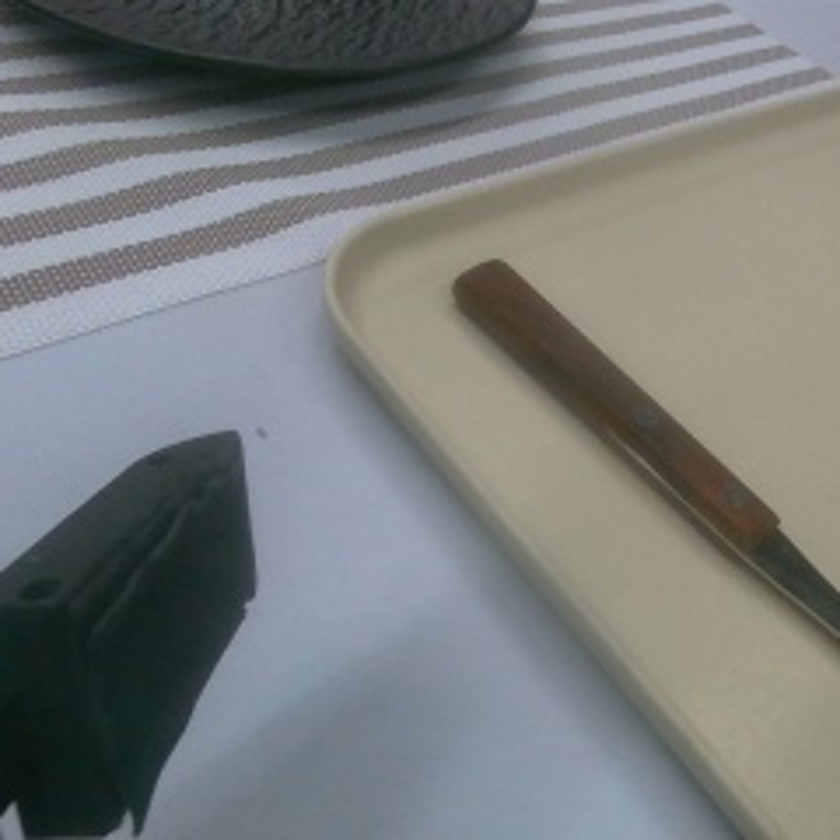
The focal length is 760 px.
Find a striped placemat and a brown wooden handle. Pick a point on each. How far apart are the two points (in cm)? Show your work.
Striped placemat: at (22, 183), depth ≈ 20.4 cm
Brown wooden handle: at (502, 302), depth ≈ 19.5 cm
Offset across the image ≈ 13.4 cm
Depth offset = 20.4 - 19.5 = 0.9 cm
Total distance = √(offset across the image² + depth offset²) = √(13.4² + 0.9²) = 13.4 cm
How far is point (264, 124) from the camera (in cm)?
24.6
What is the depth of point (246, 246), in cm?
20.5
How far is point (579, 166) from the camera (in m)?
0.244
